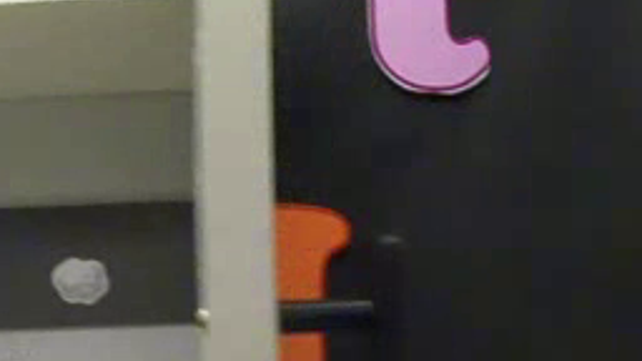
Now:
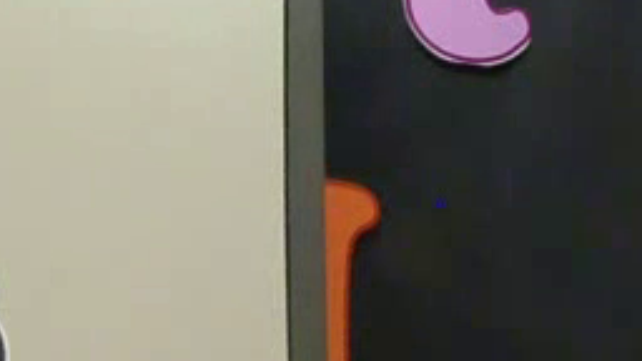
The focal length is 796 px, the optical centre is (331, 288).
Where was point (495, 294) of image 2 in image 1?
[458, 310]
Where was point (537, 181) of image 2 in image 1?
[498, 201]
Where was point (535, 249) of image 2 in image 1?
[496, 266]
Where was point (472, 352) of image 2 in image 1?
out of view
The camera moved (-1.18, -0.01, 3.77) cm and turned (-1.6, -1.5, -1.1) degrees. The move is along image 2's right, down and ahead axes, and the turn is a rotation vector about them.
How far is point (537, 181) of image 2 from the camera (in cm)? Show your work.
Same point in image 1: (498, 201)
Lens distortion: too large to triangulate
Depth by eye ≈ 91.0 cm
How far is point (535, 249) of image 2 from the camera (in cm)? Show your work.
Same point in image 1: (496, 266)
Lens distortion: too large to triangulate
Depth by eye ≈ 90.4 cm
